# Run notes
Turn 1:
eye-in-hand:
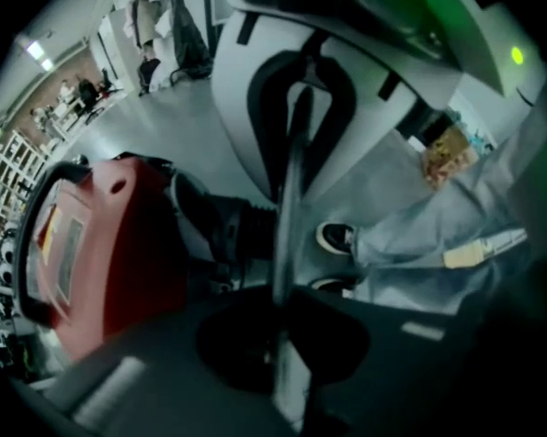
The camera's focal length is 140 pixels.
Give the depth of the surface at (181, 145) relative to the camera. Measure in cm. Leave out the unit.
69.1
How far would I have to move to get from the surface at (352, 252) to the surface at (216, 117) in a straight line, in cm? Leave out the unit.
114.5
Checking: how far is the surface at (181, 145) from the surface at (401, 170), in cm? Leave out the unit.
151.1
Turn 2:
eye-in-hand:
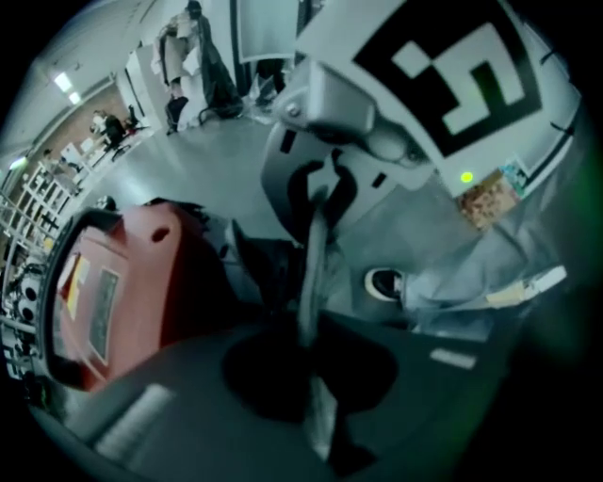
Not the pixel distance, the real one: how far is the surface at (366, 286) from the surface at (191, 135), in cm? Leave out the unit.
216.9
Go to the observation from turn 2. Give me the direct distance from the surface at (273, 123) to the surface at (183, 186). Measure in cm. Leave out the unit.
110.7
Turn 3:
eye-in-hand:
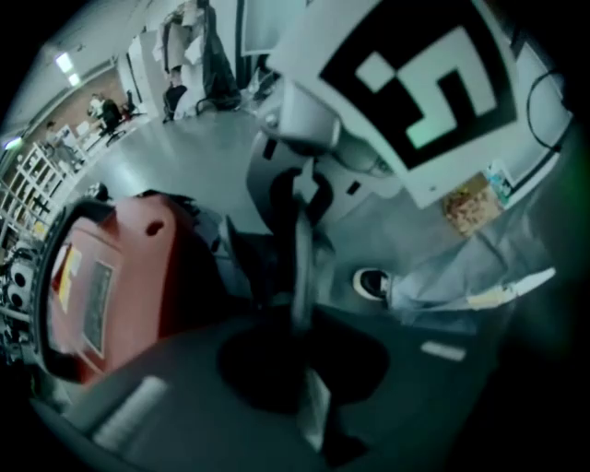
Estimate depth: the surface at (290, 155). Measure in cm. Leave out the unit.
8.9
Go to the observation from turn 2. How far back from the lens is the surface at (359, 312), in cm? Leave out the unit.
42.7
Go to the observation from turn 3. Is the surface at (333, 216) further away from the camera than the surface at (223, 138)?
No
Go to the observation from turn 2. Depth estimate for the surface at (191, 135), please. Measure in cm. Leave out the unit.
117.2
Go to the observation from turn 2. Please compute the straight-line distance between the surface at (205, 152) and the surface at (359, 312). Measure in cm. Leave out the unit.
150.1
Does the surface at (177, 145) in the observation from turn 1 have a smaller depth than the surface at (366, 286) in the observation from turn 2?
No
